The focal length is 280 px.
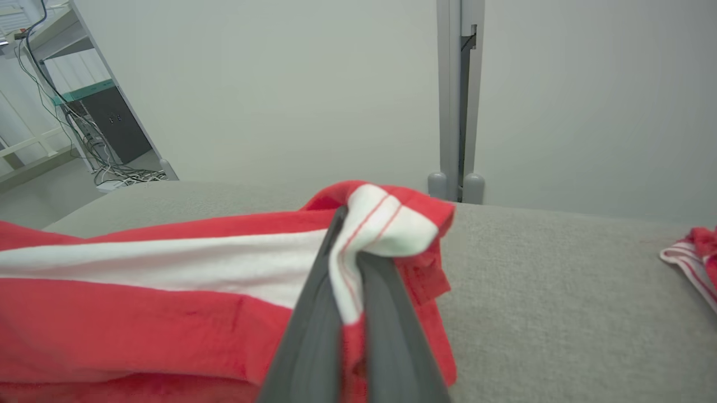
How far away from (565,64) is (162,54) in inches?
35.47

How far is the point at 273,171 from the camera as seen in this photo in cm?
79.9

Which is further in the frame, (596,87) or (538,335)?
(596,87)

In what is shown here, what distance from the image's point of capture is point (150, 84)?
2.627 ft

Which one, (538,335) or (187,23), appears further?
(187,23)

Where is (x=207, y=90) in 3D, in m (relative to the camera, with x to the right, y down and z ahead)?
(-0.392, -0.287, 0.716)

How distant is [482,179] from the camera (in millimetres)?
548

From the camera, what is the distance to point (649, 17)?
32.4 cm

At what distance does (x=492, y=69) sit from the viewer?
43.5 cm

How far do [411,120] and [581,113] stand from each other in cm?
27.3

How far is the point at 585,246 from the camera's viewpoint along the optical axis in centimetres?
21.7

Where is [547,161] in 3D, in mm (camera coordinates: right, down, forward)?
(341, -66, 479)

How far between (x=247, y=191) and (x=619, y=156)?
0.592 metres

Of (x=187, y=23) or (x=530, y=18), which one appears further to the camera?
(x=187, y=23)

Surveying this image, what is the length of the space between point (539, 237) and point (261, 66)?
62.0cm

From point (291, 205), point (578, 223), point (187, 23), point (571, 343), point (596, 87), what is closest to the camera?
point (571, 343)

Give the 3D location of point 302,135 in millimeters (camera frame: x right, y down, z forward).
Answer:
(-133, -157, 673)

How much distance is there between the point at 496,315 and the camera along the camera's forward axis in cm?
17.5

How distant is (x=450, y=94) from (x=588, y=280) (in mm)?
385

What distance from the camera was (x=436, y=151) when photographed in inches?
21.86

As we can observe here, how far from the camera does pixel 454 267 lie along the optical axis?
0.214 meters

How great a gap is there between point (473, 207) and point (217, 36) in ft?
2.166

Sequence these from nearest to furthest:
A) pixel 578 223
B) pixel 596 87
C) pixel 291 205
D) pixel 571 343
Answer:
pixel 571 343
pixel 578 223
pixel 291 205
pixel 596 87
